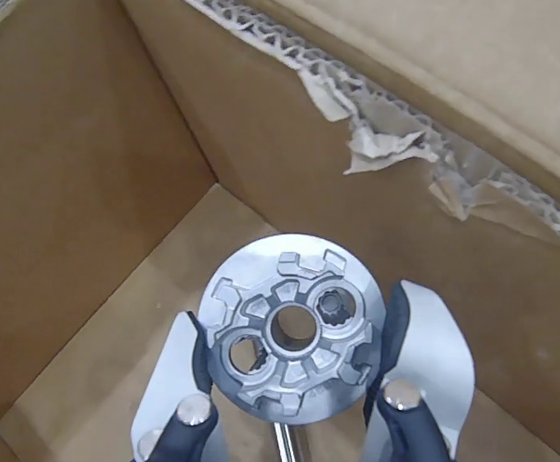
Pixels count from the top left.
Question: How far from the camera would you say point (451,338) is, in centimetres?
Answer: ~8.9 cm

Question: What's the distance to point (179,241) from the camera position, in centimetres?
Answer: ~25.1 cm

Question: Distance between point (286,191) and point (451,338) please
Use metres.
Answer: ~0.112 m

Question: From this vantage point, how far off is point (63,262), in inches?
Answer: ~7.9 in

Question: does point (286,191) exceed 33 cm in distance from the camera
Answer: no

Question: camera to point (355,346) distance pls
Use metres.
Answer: ~0.107 m

